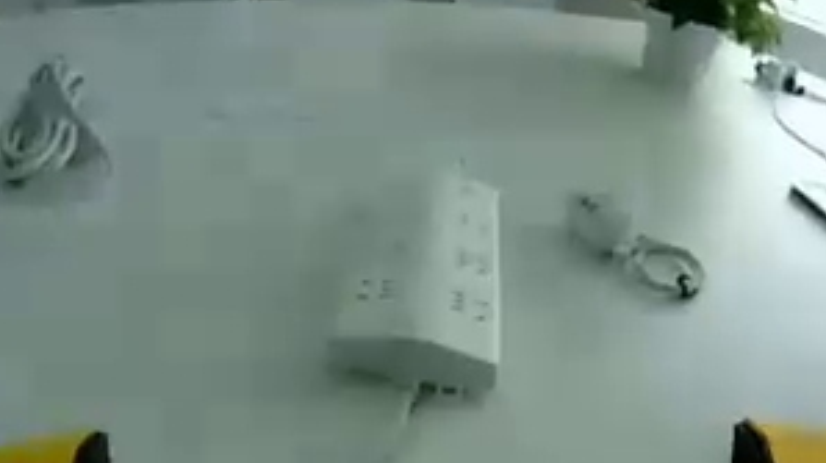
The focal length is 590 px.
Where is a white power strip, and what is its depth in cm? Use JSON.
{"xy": [417, 322], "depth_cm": 29.9}
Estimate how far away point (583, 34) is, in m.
1.296
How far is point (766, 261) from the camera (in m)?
0.460
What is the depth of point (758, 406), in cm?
29.7
